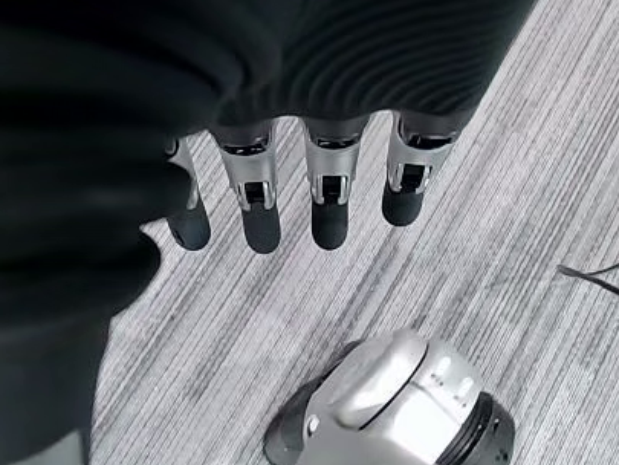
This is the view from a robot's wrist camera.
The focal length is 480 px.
<question>Looking at this photo, what's the depth of pixel (x=584, y=407)? In centimetres, please. A rough figure will do.</question>
<answer>59 centimetres</answer>
<question>How far back from the lens is pixel (x=220, y=328)? In centimetres, please. A rough figure will do.</question>
<answer>57 centimetres</answer>
<question>Work out how far pixel (x=230, y=445) is from the camera's viewpoint. In centimetres, please. A rough figure will do.</question>
<answer>53 centimetres</answer>
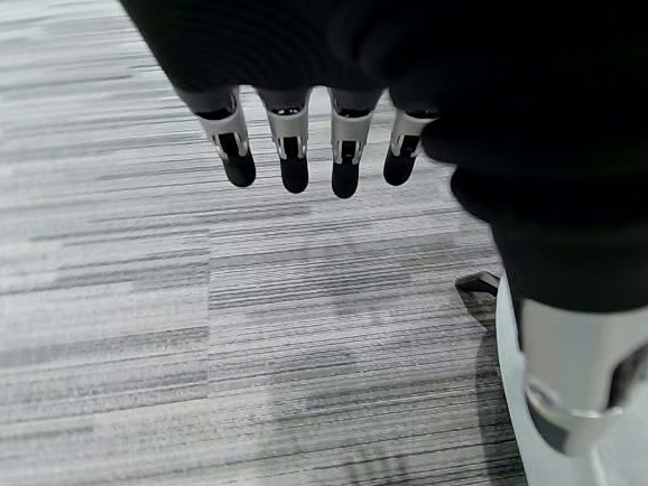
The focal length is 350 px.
<question>Looking at this photo, what's the depth of pixel (x=279, y=142)? In centimetres, please. A rough figure will do.</question>
<answer>19 centimetres</answer>
<question>How far back from the lens is pixel (x=30, y=44)? In centimetres, please. A rough figure will do.</question>
<answer>86 centimetres</answer>
<question>Work out how far pixel (x=176, y=444) is from the camera's viewpoint. In centimetres, please. A rough figure will do.</question>
<answer>45 centimetres</answer>
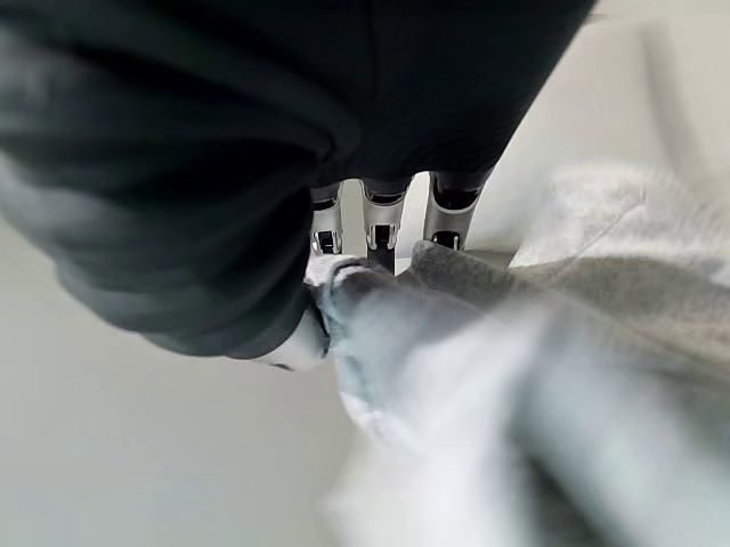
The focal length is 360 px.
<question>Looking at this photo, what's the depth of pixel (x=244, y=218)? In centimetres, please. A rough figure will do.</question>
<answer>6 centimetres</answer>
<question>How far back from the lens is pixel (x=110, y=527)? In centimetres, please. A rough figure will do.</question>
<answer>42 centimetres</answer>
<question>Work out how far pixel (x=102, y=500) is from the camera's viewpoint. In centimetres, please. A rough figure will do.</question>
<answer>43 centimetres</answer>
